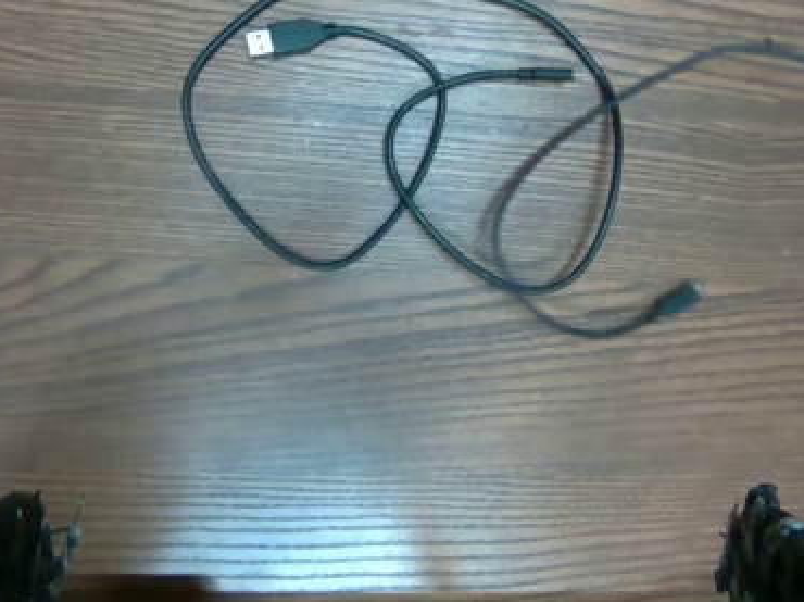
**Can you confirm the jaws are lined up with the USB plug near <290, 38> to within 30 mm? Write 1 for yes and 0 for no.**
0

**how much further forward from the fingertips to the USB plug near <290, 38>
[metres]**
0.319

